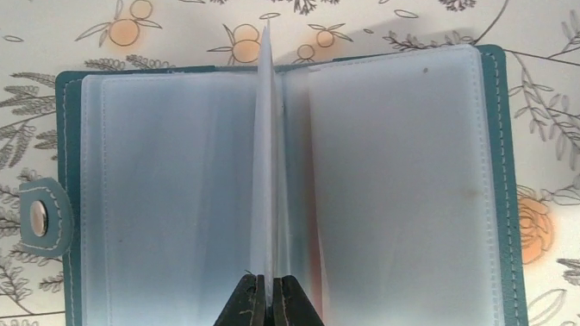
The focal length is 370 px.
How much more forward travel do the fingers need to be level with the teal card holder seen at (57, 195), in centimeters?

3.6 cm.

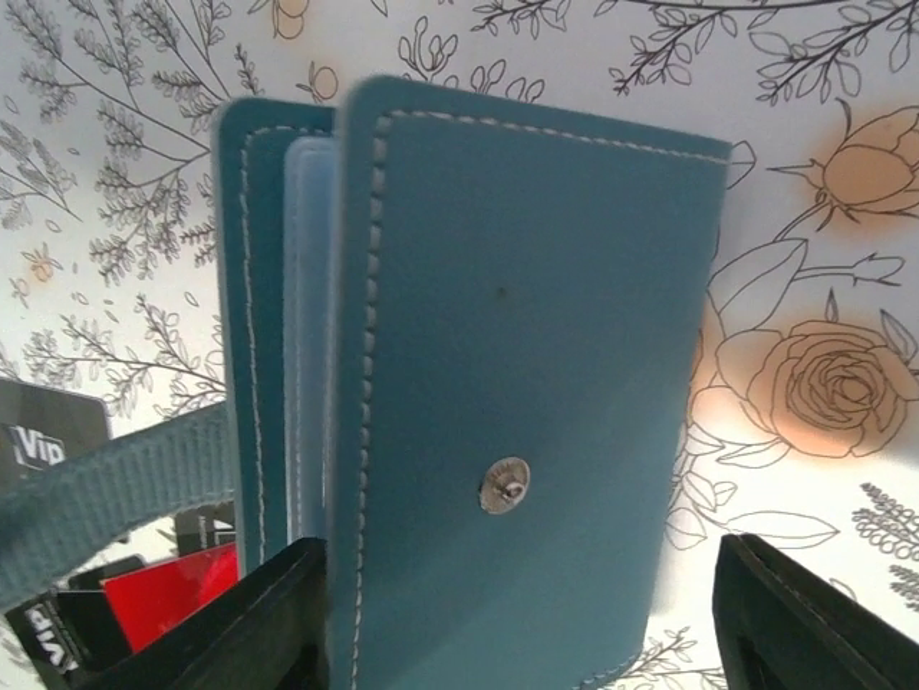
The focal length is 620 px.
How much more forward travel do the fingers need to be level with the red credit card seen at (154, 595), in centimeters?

8.1 cm.

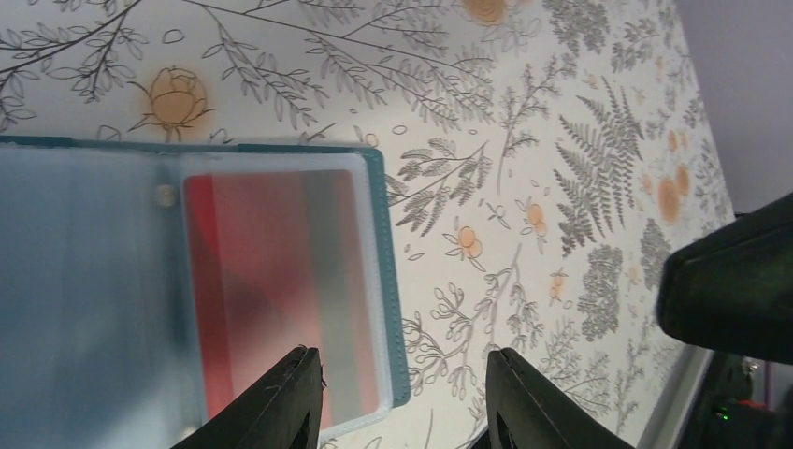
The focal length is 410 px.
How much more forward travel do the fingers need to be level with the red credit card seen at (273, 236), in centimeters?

4.4 cm.

